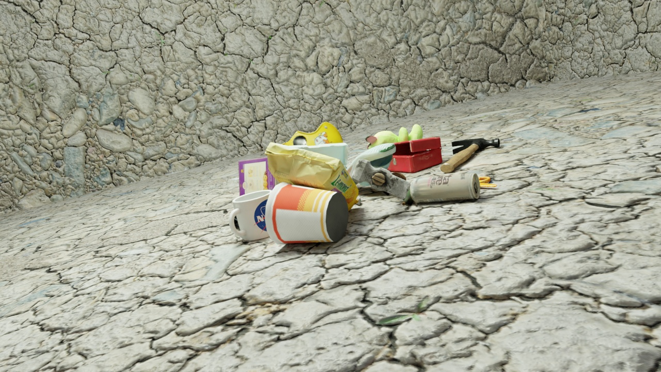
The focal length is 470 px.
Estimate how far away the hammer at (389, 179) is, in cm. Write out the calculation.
Edge pixels: (347, 169), (410, 195)
Physical size across the line of sight: about 15.7 cm
Size in the image = sqrt((410 - 347)^2 + (195 - 169)^2) = 68 px
Depth = focal length * physical size / size in the image = 470 * 15.7 / 68 = 108.5 cm
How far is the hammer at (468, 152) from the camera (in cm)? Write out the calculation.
Edge pixels: (440, 169), (499, 139)
Physical size across the line of sight: about 19.2 cm
Size in the image = sqrt((499 - 440)^2 + (169 - 139)^2) = 66 px
Depth = focal length * physical size / size in the image = 470 * 19.2 / 66 = 136.7 cm
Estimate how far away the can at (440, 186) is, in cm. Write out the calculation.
Edge pixels: (409, 190), (480, 185)
Physical size across the line of sight: about 14.8 cm
Size in the image = sqrt((480 - 409)^2 + (190 - 185)^2) = 71 px
Depth = focal length * physical size / size in the image = 470 * 14.8 / 71 = 98.0 cm
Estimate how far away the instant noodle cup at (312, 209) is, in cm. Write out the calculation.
Edge pixels: (265, 213), (348, 213)
Physical size across the line of sight: about 16.0 cm
Size in the image = 348 - 265 = 83 px
Depth = focal length * physical size / size in the image = 470 * 16.0 / 83 = 90.6 cm
